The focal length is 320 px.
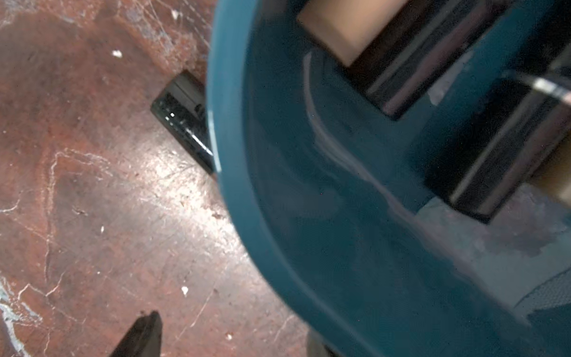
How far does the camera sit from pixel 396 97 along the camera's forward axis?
0.307 feet

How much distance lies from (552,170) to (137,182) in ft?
0.459

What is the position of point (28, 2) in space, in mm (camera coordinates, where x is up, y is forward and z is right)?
(59, 97, -93)

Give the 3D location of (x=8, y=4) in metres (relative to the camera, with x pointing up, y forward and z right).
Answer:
(0.059, 0.097, -0.101)

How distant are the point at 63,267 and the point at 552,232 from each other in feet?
0.642

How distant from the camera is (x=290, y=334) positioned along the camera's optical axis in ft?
0.498

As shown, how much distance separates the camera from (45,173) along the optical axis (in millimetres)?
122

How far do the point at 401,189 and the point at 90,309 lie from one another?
0.148 meters

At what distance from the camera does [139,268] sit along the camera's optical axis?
0.456 feet

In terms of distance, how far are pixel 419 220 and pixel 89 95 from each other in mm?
130

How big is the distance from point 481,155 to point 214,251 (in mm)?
99

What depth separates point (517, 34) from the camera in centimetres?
10.5

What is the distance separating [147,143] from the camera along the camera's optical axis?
11.8 cm

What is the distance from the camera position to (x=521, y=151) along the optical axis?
10.1 cm

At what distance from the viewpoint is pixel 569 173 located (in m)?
0.108

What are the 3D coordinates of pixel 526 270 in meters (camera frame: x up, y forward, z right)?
(-0.030, 0.134, 0.084)

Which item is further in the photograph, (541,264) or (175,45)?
(541,264)

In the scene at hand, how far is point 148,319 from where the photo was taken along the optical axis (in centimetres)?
8.8

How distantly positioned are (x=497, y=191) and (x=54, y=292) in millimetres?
184

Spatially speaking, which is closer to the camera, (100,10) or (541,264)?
(100,10)

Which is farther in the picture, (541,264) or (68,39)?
(541,264)
